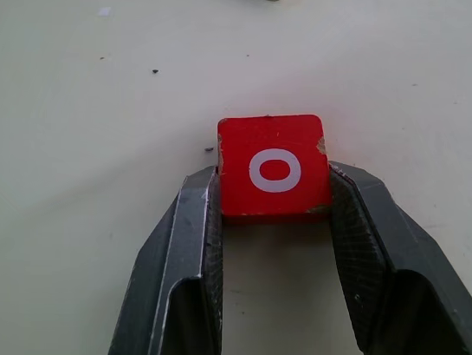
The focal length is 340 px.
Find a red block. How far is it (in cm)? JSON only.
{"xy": [274, 167], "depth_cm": 9.6}
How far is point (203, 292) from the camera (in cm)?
6.1
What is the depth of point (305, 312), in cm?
8.7
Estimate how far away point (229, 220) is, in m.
0.092
